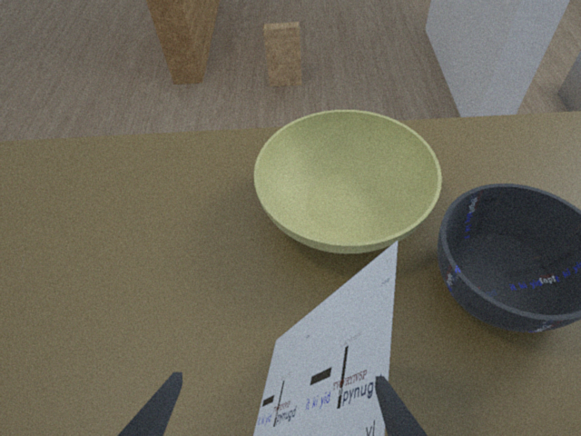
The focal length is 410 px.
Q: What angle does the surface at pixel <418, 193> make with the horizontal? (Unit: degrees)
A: 46°
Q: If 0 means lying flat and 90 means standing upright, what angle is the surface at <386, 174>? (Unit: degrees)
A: 32°
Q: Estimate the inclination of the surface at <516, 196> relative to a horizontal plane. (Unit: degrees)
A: 85°
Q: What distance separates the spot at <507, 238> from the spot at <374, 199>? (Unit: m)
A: 0.133m
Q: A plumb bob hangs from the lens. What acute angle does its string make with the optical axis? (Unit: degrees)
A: 37°
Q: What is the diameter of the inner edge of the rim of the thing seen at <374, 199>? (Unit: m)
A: 0.173m
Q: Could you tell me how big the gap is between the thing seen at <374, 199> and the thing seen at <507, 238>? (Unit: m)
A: 0.011m
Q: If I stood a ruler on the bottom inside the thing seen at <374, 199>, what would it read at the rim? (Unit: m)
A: 0.052m
